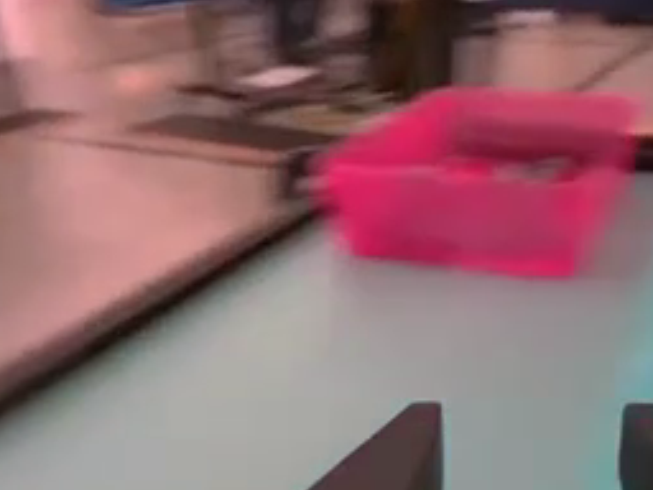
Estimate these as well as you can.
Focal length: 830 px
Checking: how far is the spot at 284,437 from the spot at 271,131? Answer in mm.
4035
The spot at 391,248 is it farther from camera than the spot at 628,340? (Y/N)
Y
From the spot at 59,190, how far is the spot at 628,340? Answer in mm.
3554
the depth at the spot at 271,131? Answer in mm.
4357
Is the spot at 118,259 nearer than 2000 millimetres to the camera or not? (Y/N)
N
